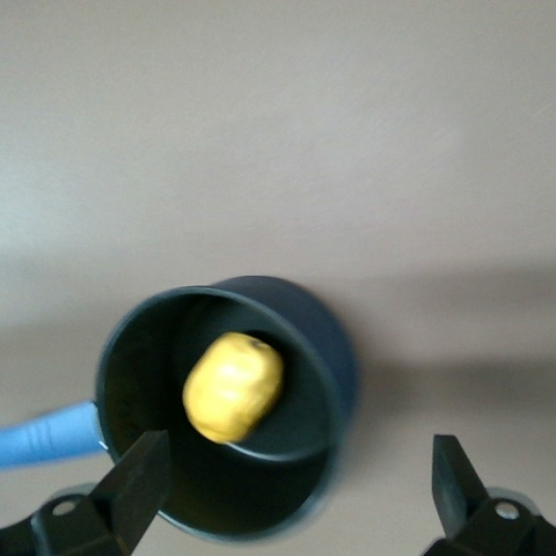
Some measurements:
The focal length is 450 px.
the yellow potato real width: 6.2cm
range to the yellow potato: 31.3cm
